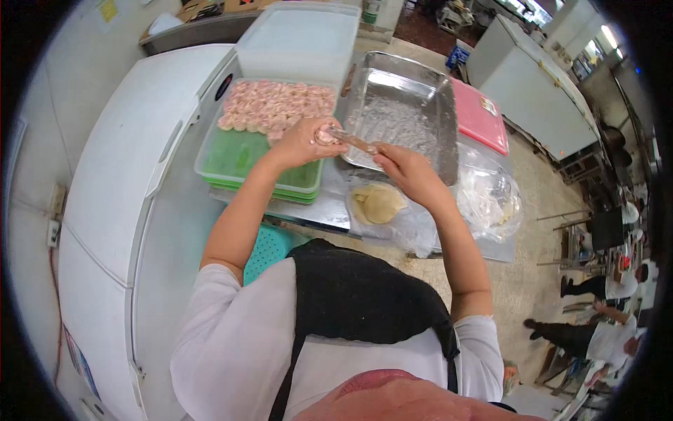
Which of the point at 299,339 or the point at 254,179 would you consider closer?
the point at 299,339

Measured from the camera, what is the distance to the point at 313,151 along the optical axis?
31.5 centimetres

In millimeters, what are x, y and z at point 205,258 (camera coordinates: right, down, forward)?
(-214, 75, 303)

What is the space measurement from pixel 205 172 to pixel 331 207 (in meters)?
0.337

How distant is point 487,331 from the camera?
215 mm

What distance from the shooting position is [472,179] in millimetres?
498

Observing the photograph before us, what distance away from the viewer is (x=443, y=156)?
57.6cm

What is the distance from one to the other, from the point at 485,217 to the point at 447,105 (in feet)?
1.282

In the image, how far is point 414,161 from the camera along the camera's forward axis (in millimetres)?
301

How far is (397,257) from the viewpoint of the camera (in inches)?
54.07

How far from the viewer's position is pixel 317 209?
554mm

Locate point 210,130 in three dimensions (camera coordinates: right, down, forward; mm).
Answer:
(-309, -203, 442)

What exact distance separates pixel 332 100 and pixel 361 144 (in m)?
0.229

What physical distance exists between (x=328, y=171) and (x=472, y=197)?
398 mm

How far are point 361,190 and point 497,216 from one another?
0.424 meters

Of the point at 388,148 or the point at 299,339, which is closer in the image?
the point at 299,339

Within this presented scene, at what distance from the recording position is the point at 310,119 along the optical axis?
0.300 meters

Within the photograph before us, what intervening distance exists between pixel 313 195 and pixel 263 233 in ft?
1.250

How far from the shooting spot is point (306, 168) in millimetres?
480

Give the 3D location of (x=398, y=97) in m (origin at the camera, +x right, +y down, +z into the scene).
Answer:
(0.213, -0.390, 0.633)
